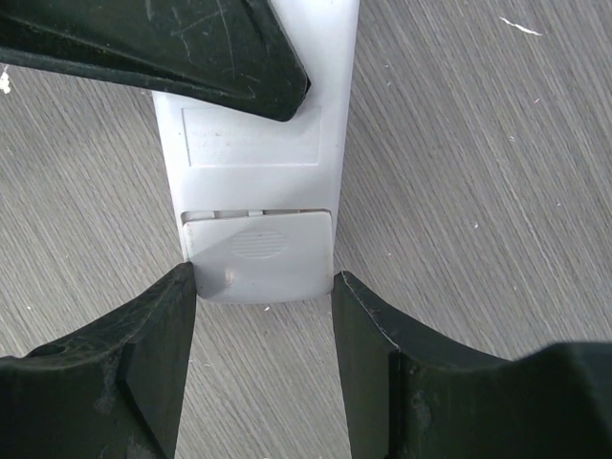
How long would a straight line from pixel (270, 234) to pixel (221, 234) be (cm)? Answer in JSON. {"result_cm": 1.6}
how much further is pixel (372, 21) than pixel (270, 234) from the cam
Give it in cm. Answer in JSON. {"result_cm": 9.8}
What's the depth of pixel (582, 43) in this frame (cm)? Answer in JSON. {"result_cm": 24.6}
